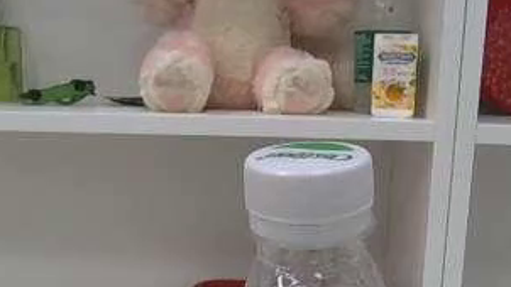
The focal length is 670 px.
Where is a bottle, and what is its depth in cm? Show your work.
Position in the image: (384, 12)
Edges: (354, 23), (413, 23)
Size in the image = 413 - 354 = 59 px
Physical size ≈ 6.2 cm
Depth = focal length × physical size / size in the image = 670 × 6.2 / 59 = 70.4 cm
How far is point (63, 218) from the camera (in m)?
0.873
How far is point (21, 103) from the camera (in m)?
0.726
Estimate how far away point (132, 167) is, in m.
0.855
